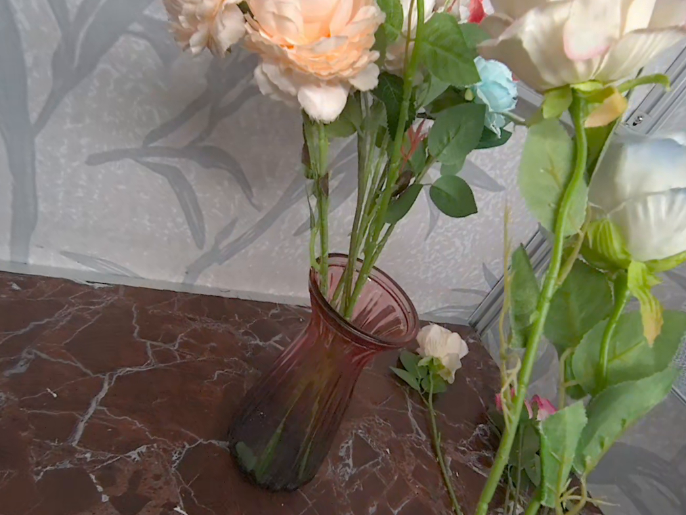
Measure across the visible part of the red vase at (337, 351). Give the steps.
True size ~ 22.4 cm
Endpoints: (265, 488), (381, 270)
Size in the image = sqrt((381 - 265)**2 + (488 - 270)**2) = 247 px
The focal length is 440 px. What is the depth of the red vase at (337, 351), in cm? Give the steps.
Distance = focal length * true size / size in the image = 440 * 22.4 / 247 = 39.9 cm
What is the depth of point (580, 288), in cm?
23.0
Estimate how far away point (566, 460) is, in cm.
20.5
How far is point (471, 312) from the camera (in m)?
0.925
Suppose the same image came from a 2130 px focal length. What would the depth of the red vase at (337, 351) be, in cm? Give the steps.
Distance = focal length * true size / size in the image = 2130 * 22.4 / 247 = 193.2 cm
